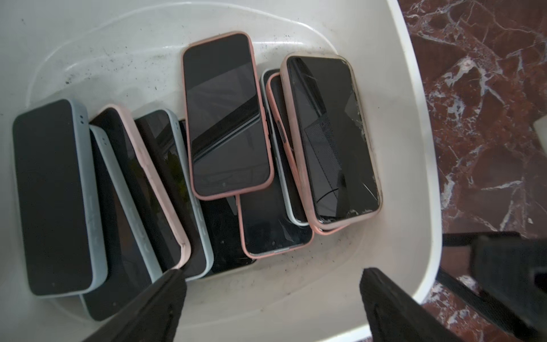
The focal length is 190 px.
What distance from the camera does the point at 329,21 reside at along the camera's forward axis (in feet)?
0.643

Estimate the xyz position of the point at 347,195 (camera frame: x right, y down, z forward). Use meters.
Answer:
(0.069, 0.022, 0.176)

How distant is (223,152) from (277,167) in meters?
0.051

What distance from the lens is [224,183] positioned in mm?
168

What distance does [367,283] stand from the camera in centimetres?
8.9

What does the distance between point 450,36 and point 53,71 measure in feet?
1.503

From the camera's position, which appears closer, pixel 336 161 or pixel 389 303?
pixel 389 303

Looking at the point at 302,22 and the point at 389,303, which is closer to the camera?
the point at 389,303

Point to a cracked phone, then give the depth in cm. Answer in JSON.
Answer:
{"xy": [332, 139], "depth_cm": 18.1}

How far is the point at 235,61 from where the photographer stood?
7.21 inches

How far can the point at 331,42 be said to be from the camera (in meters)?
0.209

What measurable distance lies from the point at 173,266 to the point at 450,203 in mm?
308

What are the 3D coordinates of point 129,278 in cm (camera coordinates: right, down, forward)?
(-11.5, 8.2, 15.5)

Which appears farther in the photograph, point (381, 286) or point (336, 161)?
point (336, 161)

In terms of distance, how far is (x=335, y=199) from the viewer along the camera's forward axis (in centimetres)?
17.2

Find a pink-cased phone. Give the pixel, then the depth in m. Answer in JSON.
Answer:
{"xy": [226, 115], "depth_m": 0.176}

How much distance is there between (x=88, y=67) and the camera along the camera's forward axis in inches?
7.81

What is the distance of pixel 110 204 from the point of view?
157 millimetres

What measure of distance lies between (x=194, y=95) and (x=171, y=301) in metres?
0.158
